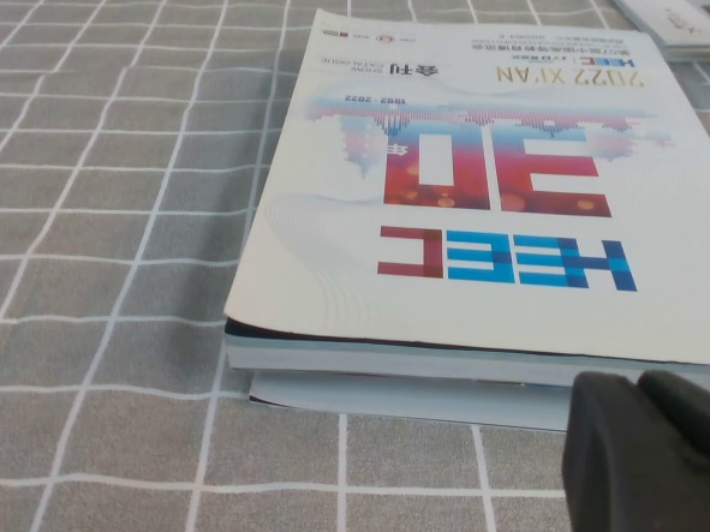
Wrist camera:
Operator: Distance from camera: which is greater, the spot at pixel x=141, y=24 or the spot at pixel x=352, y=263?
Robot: Of the spot at pixel x=141, y=24 and the spot at pixel x=352, y=263, the more distant from the viewpoint is the spot at pixel x=141, y=24.
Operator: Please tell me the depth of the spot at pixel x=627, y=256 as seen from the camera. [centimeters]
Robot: From the look of it, the spot at pixel x=627, y=256 is 27.8 cm from the camera.
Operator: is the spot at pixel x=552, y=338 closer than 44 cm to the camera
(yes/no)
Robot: Yes
